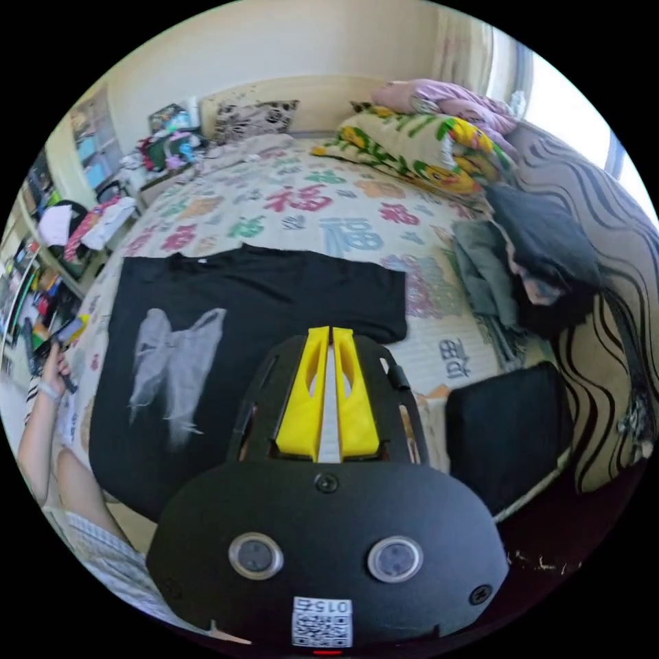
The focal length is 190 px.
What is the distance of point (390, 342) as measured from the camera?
0.276 meters

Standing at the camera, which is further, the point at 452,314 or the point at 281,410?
the point at 452,314

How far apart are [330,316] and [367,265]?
0.130m

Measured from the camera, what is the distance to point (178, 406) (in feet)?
0.731

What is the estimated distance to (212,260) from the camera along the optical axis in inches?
13.38

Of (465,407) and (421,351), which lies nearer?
(465,407)

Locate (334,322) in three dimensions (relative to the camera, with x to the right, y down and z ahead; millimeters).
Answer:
(5, -18, 285)

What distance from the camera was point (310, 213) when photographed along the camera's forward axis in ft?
1.386

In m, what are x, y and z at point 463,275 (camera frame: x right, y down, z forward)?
(0.259, -0.116, 0.320)

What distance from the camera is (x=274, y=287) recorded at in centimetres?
31.1

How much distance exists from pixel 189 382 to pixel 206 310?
124mm

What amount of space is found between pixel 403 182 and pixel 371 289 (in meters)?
0.608

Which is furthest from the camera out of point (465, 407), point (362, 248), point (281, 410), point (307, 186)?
point (307, 186)

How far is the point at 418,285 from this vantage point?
1.085ft

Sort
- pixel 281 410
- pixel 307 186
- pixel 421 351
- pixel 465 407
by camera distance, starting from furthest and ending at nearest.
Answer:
pixel 307 186
pixel 421 351
pixel 465 407
pixel 281 410

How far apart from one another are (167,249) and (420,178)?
33.88 inches

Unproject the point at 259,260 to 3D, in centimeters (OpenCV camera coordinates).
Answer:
(-13.6, -14.1, 33.8)

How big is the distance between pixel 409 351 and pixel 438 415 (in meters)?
0.106

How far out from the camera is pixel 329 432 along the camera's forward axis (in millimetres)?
222

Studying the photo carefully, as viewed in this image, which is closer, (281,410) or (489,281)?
(281,410)

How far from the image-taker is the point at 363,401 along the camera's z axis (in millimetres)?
74

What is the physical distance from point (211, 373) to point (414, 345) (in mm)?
305

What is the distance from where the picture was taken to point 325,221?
1.339 feet
